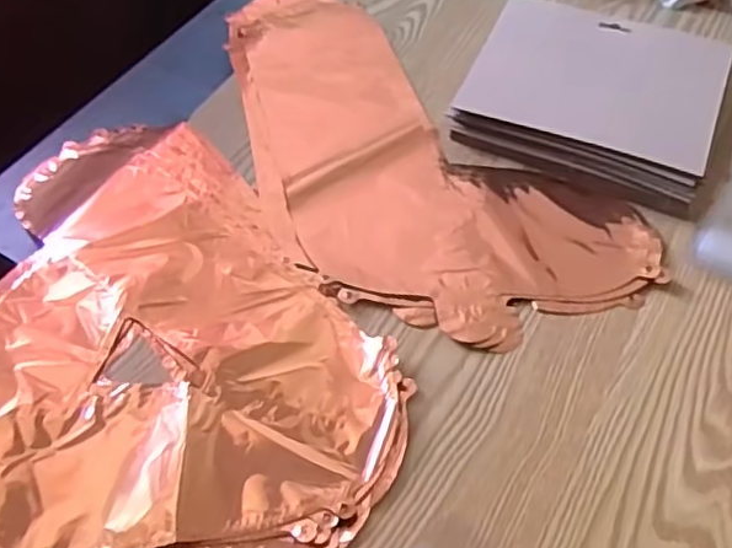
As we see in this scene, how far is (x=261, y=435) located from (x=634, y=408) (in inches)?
9.50

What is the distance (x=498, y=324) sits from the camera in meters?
0.522

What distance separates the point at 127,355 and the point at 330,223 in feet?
0.621

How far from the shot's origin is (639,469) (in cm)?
46.4

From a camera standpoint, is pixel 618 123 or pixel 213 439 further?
pixel 618 123

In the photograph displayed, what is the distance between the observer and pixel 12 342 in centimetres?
48.4

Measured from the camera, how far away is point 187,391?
47.5cm

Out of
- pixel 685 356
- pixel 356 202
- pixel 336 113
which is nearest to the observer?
pixel 685 356

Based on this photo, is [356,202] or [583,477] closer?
[583,477]

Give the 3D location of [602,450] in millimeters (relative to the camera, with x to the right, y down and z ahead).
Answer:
(145, 111, 471)

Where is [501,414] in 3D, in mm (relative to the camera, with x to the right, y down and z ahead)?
(85, 92, 482)

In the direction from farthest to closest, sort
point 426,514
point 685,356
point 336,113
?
1. point 336,113
2. point 685,356
3. point 426,514

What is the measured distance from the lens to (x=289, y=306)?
52.1 cm

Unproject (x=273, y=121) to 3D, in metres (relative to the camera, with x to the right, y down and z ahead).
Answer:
(-0.083, -0.134, 0.642)

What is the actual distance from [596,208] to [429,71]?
212 mm

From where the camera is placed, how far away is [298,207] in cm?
59.1

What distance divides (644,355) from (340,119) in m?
0.313

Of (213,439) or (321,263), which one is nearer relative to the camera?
(213,439)

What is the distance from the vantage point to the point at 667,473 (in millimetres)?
464

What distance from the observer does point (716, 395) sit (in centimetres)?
50.0

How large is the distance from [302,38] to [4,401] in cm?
44.9

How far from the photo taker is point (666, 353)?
20.40 inches

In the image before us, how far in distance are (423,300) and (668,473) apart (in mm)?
188
